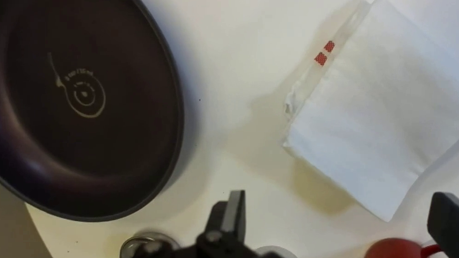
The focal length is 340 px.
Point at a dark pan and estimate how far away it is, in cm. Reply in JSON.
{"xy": [81, 120], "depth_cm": 43.9}
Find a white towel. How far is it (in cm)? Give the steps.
Location: (387, 101)
Endpoints: (324, 174), (435, 44)
Size in the image = √((435 - 324)² + (174 - 44)²) = 171 px
Actual size ≈ 16.3 cm
Distance = focal length × actual size / size in the image = 340 × 16.3 / 171 = 32.4 cm
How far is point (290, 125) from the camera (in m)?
0.344
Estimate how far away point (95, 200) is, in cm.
43.6
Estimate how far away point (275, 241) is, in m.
0.450
